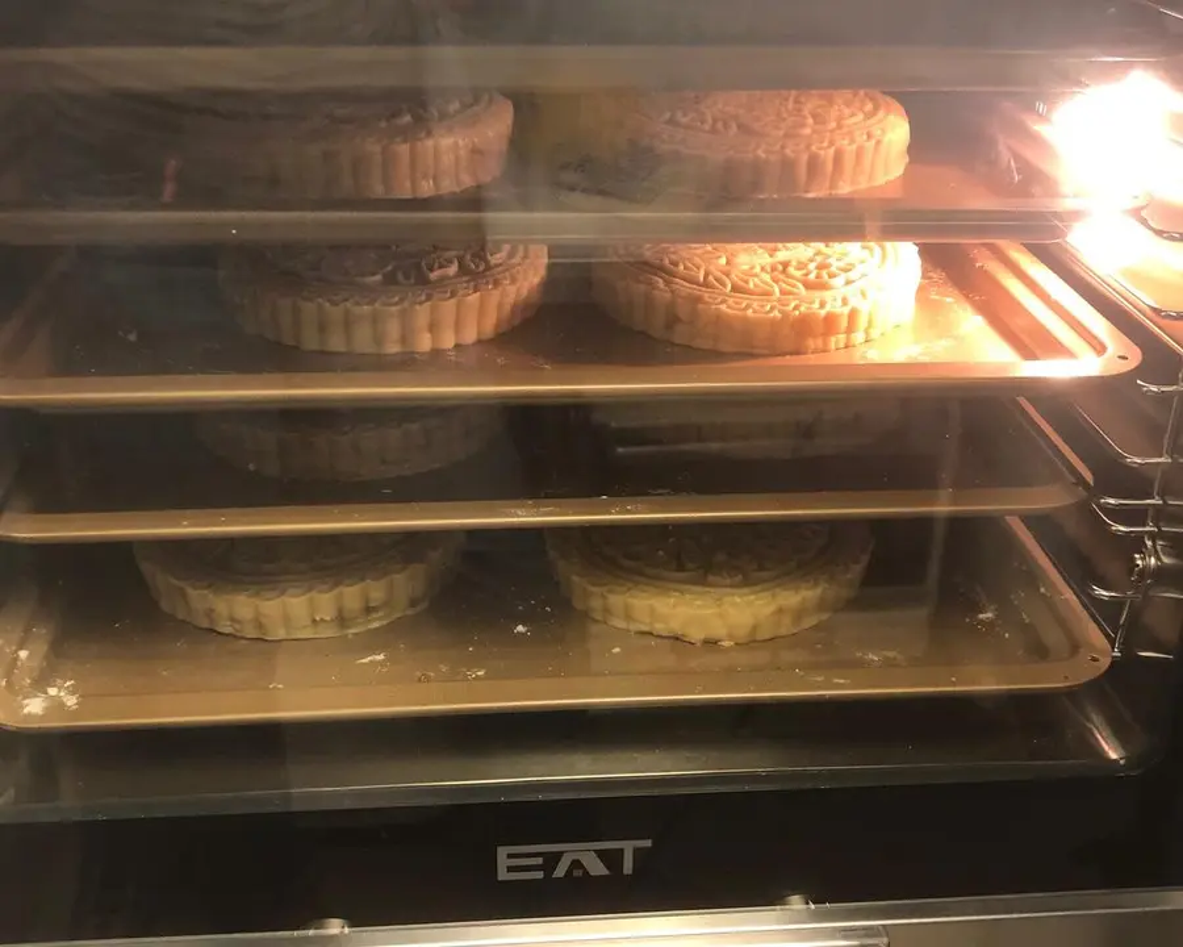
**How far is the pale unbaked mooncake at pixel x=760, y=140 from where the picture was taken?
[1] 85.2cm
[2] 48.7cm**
1

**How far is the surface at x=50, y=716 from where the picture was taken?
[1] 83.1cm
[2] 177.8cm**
1

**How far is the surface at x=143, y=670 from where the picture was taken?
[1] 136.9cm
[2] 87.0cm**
2

